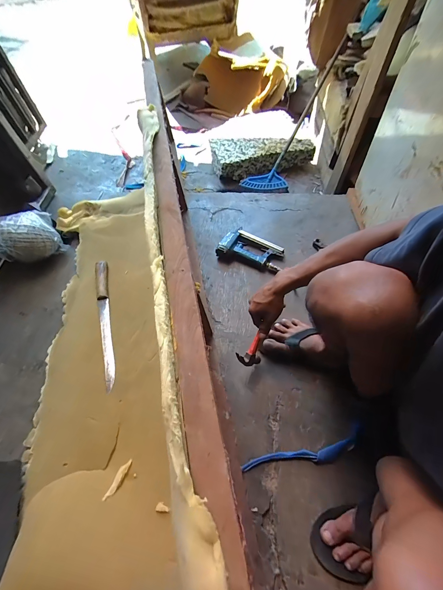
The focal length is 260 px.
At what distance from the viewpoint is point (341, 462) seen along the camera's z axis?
0.56 meters

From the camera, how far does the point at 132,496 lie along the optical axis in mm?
521

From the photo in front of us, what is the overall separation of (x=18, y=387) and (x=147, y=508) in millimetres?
483

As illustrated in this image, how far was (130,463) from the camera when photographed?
22.29 inches

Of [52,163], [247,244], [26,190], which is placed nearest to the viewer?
[247,244]

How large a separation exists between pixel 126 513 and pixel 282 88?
2037mm

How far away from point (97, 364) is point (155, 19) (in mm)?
1818

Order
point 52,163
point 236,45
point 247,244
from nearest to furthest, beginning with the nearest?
point 247,244
point 52,163
point 236,45

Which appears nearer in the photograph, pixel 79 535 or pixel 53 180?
pixel 79 535

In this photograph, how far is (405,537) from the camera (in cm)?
24.4

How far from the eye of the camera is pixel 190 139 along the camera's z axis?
1.45 m

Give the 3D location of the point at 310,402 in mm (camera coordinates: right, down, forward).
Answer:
(223, 267, 642)

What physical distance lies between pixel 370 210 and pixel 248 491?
86.4cm

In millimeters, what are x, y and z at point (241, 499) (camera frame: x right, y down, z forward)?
(42, 430, 540)

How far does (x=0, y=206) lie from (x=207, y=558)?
1230 mm

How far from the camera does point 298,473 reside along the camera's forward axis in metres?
0.56

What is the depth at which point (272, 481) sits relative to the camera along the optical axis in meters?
0.56

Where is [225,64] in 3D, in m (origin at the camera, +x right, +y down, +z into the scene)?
(0.020, -1.267, 1.414)

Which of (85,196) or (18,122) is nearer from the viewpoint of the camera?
(85,196)

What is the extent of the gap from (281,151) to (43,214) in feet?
3.44

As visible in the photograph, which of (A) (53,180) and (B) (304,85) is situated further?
(B) (304,85)

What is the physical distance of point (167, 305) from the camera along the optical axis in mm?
426

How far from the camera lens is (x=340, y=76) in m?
1.07
